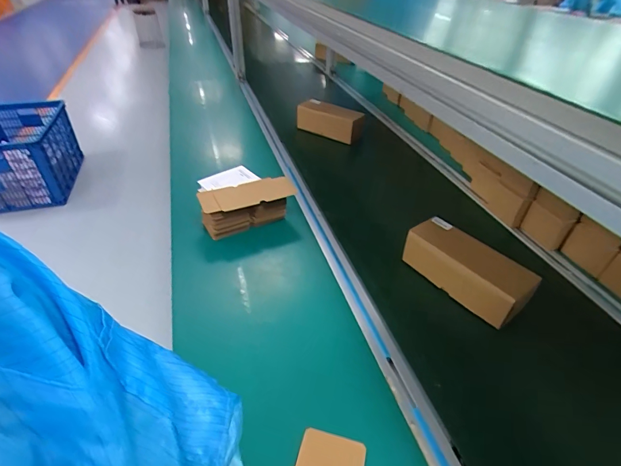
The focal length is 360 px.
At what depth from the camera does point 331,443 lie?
1.511 feet

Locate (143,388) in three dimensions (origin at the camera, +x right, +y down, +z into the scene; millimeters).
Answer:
(-101, 94, 216)

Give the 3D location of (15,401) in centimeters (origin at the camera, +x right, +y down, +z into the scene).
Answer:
(-12.1, 6.9, 14.6)

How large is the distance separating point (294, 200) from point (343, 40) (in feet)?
1.202

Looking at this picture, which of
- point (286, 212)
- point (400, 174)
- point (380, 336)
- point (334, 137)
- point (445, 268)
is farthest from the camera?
point (334, 137)

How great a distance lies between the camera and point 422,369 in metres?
0.731

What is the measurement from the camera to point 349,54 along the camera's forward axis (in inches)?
24.30

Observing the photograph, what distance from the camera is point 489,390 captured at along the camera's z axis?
2.245 ft

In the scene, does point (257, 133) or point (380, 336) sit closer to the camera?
point (380, 336)

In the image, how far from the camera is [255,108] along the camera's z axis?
4.622 ft

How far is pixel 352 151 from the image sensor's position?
1195mm

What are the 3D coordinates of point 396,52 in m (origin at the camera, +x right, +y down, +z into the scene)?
(0.116, -0.245, 0.483)

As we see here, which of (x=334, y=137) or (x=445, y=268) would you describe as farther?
(x=334, y=137)

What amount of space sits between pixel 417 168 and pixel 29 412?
1065 millimetres

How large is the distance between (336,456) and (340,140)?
99.3cm

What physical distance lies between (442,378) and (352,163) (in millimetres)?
731

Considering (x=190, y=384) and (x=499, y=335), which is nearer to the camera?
(x=190, y=384)

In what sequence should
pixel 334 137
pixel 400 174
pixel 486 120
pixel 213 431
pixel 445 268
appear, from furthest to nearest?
pixel 334 137
pixel 400 174
pixel 445 268
pixel 486 120
pixel 213 431

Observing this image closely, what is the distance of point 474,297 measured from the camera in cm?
63.5

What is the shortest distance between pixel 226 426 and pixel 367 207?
3.199 feet

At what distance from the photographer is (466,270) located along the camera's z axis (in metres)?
0.625

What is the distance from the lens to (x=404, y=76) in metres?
0.462

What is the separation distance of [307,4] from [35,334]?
30.50 inches
